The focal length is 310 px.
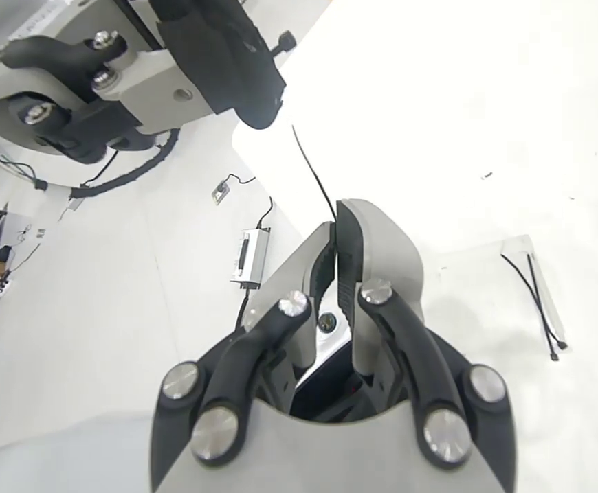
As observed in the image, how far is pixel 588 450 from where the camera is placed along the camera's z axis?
21.8 centimetres

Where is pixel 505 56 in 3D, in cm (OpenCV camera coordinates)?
(24.8, -22.8, 31.8)

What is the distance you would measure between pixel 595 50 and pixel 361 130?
27.1 cm

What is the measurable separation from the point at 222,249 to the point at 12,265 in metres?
3.50

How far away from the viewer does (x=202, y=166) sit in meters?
2.04

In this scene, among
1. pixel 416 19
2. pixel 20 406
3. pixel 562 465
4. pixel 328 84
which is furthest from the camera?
pixel 20 406

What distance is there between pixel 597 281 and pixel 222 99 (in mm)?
313

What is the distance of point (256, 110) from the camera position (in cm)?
11.4

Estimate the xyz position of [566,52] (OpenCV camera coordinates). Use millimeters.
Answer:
(287, -209, 277)

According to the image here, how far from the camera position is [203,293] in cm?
167.6

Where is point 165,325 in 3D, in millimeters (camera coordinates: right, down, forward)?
(-705, 413, 1805)

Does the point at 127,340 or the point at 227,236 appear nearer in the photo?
the point at 227,236

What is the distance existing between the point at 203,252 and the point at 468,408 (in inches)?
70.47

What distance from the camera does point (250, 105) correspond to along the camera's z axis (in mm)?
111

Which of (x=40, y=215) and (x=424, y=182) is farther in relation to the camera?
(x=40, y=215)

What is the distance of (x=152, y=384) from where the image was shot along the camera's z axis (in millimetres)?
1724

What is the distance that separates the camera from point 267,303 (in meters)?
0.09

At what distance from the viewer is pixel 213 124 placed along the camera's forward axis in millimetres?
2121

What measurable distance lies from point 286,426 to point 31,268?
4299 millimetres

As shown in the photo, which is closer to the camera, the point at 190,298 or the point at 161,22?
the point at 161,22

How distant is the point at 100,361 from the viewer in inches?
82.98

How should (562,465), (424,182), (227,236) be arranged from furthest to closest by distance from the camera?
(227,236) > (424,182) > (562,465)

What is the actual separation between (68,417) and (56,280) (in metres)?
1.30
